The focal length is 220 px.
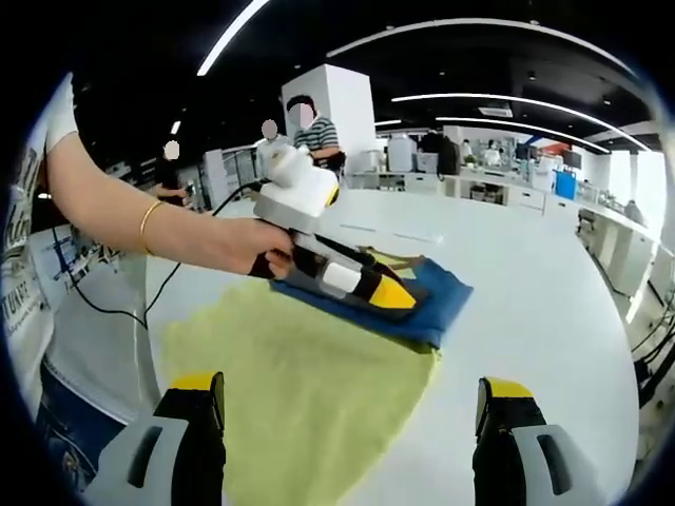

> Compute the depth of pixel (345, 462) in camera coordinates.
approximately 0.127 m
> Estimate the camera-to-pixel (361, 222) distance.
approximately 0.661 m
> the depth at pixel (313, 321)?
approximately 0.288 m
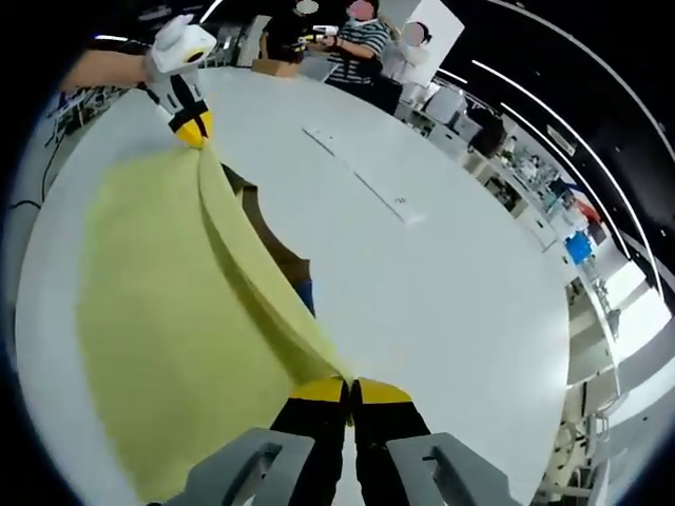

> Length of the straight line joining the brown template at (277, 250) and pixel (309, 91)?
approximately 0.859 m
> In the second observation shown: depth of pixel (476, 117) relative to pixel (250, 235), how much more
approximately 1.312 m
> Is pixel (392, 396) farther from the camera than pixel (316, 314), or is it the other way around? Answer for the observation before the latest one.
pixel (316, 314)
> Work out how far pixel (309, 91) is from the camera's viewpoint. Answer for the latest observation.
approximately 0.663 m
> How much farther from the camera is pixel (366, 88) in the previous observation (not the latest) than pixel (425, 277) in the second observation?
2.308 m
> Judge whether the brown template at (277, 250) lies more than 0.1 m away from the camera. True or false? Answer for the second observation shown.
true
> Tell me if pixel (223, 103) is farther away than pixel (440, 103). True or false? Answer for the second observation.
false
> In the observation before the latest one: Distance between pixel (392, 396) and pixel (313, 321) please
approximately 0.146 m
